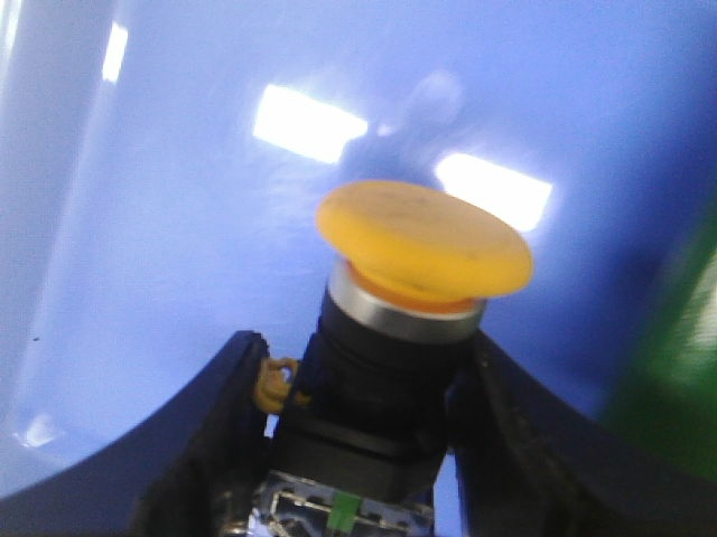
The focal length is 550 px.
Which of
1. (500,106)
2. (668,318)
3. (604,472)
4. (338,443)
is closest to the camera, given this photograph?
(604,472)

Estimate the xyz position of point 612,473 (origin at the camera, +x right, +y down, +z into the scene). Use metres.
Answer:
(0.032, 0.029, 0.069)

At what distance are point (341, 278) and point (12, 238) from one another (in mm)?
136

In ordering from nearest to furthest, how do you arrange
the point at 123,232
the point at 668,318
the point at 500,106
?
the point at 668,318, the point at 500,106, the point at 123,232

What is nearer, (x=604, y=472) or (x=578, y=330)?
(x=604, y=472)

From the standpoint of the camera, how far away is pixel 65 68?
0.175 meters

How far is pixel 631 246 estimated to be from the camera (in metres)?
0.176

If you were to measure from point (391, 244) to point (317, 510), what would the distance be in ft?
0.168

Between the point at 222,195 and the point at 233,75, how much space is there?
0.131 ft

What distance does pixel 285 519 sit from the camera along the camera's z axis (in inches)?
4.05

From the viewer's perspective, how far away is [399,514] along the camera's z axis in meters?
0.102

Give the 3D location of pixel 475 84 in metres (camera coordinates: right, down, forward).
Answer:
(0.037, -0.051, 0.175)

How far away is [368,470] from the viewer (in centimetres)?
9.9

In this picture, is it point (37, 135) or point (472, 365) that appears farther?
point (37, 135)

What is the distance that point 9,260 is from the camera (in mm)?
186

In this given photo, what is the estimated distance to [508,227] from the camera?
4.82 inches

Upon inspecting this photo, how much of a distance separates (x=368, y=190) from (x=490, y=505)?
0.068 metres

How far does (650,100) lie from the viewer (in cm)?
16.8

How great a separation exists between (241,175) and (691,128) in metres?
0.143

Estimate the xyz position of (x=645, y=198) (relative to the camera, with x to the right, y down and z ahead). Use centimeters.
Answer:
(8.9, -1.4, 17.3)

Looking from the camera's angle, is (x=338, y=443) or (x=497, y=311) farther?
(x=497, y=311)

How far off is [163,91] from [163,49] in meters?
0.013

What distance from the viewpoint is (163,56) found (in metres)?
0.183
